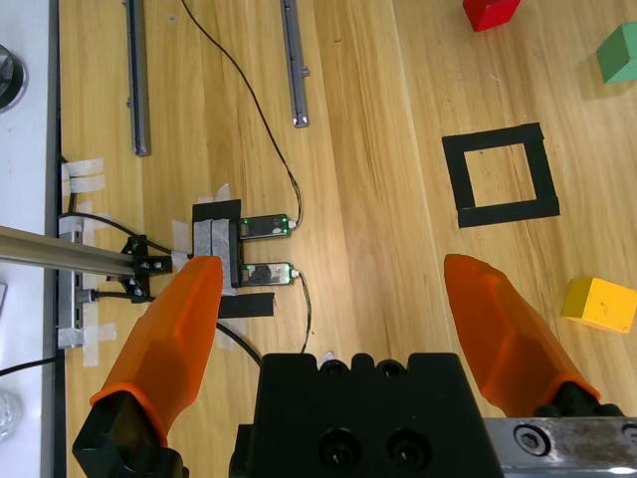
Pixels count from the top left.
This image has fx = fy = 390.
What margin of depth does pixel (415,222) have over pixel (10,255)?
[A] 0.043 m [B] 0.081 m [C] 0.153 m
Answer: [C] 0.153 m
How far is pixel (24,32) beyond the square seen at (503,177) as seen from the camera?
[A] 0.165 m [B] 0.094 m [C] 0.030 m [D] 0.053 m
Answer: [B] 0.094 m
In this picture, how far from the camera is pixel (134,87)?
[A] 0.928 m [B] 0.460 m [C] 0.228 m
Answer: [B] 0.460 m
Could you estimate how far pixel (310,216) is from the camera?
[A] 0.239 m [B] 0.424 m
Answer: [B] 0.424 m
Along the viewing direction, how far away is pixel (496,91)?
[A] 0.214 m [B] 0.834 m [C] 0.422 m
Answer: [C] 0.422 m
